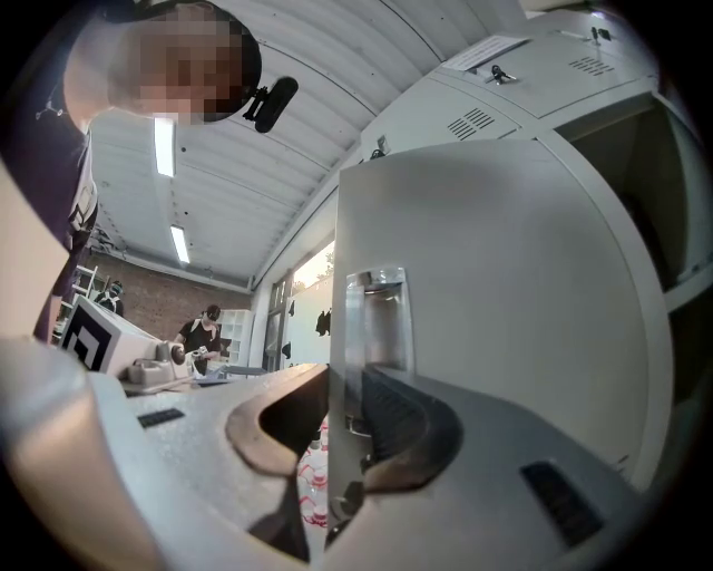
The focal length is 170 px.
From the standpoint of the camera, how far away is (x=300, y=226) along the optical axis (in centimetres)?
211.6

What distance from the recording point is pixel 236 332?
3.016 m

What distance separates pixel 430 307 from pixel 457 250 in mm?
40

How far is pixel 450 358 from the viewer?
8.3 centimetres

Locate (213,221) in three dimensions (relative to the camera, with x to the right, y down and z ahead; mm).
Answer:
(-2047, -948, 2061)

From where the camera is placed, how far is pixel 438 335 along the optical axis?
0.090m

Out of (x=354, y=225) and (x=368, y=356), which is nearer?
(x=368, y=356)

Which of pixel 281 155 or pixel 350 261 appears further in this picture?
pixel 281 155

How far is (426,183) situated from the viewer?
0.369 feet

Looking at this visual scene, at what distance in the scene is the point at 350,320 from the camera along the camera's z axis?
0.114 meters

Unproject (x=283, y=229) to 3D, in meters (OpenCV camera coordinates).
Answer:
(-0.987, -0.830, 2.396)

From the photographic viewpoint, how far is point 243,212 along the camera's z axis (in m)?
2.008

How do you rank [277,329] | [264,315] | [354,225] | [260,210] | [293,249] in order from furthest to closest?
1. [264,315]
2. [277,329]
3. [293,249]
4. [260,210]
5. [354,225]

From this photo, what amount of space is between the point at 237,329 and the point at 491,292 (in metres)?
3.894

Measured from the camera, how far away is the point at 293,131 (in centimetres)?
116.3

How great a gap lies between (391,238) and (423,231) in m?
0.023

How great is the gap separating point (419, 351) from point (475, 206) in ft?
0.339
